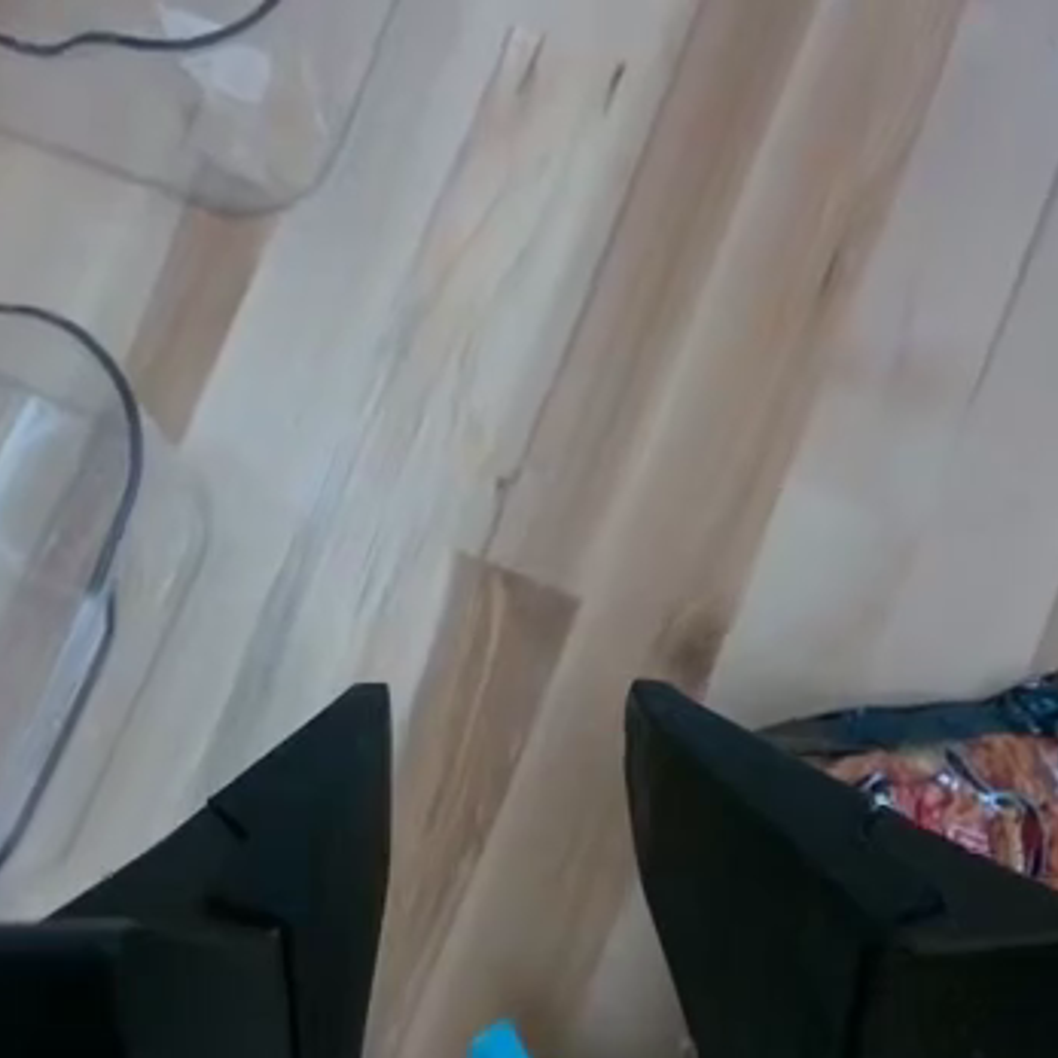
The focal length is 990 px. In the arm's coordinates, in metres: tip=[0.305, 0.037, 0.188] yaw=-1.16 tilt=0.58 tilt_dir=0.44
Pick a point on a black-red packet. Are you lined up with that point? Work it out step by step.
Black-red packet: pixel (971, 775)
Where the gripper would land: (463, 767)
Error right in the image ~ 0.134 m
Error up in the image ~ -0.004 m
Image right, in the arm's axes = (cos(yaw), sin(yaw)) = (cos(-1.16), sin(-1.16)) = (0.399, -0.917)
Image up, in the arm's axes = (-sin(yaw), cos(yaw)) = (0.917, 0.399)
Move = error right * image right + error up * image up = 0.134 * (0.399, -0.917) + (-0.004) * (0.917, 0.399) = (0.050, -0.124) m
New position = tip + move = (0.305, 0.037) + (0.050, -0.124) = (0.355, -0.087) m
Length of the move = sqrt(0.050**2 + (-0.124)**2) = 0.134 m
Lined up (within 0.02 m)? 0.134 >= 0.02, so no
